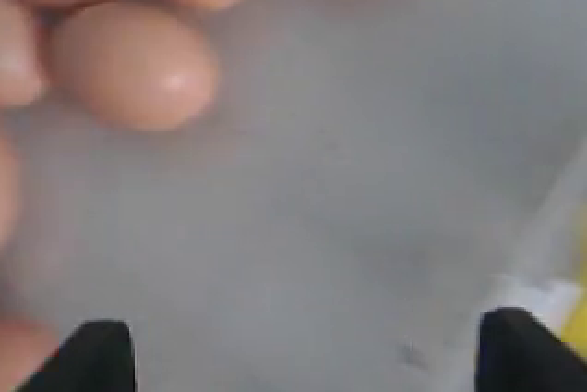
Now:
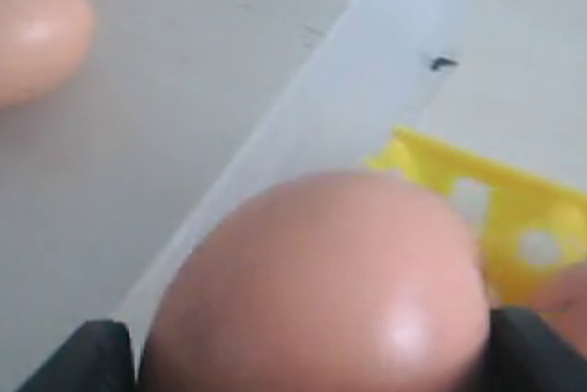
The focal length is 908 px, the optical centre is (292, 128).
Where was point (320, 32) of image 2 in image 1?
out of view
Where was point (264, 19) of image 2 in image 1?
out of view
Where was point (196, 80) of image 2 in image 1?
out of view
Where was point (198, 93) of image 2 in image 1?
out of view
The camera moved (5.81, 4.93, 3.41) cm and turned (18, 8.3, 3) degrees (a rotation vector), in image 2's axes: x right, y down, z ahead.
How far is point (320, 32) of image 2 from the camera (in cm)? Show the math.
In image 1: out of view, so can't triangulate
Depth ~ 30.7 cm
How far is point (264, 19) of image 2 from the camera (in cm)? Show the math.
In image 1: out of view, so can't triangulate
Depth ~ 31.2 cm
